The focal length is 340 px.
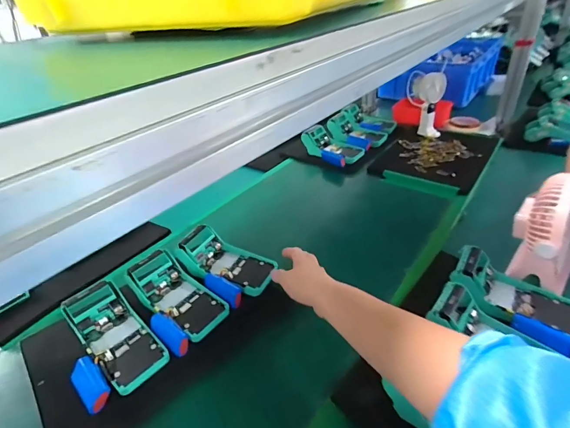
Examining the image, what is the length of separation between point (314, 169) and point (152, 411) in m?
0.694

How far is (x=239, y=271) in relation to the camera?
23.45 inches

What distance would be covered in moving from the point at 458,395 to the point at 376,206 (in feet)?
1.965

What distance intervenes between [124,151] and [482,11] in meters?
0.644

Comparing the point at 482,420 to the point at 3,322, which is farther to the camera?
the point at 3,322

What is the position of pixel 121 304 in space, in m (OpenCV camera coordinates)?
(-0.252, 0.139, 0.527)

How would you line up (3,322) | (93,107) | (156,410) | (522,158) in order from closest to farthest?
(93,107)
(156,410)
(3,322)
(522,158)

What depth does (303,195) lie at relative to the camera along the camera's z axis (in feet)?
2.936

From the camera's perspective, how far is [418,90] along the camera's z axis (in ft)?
3.369

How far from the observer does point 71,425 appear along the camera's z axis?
0.406m

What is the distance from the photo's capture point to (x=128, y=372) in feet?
1.469

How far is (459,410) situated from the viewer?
0.777 ft

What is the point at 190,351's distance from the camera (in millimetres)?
484

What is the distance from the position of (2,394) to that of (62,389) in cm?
12.5

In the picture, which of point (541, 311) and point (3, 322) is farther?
point (3, 322)

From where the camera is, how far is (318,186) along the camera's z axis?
2.996ft

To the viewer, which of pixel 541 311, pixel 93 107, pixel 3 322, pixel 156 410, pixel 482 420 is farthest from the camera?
pixel 3 322

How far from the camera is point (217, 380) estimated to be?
1.526ft

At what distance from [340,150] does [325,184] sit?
4.92 inches

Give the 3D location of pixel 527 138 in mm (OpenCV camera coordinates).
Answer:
(699, -217, 987)

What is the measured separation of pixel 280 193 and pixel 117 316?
0.489 metres

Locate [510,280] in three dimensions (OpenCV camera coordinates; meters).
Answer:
(0.352, 0.104, 0.535)
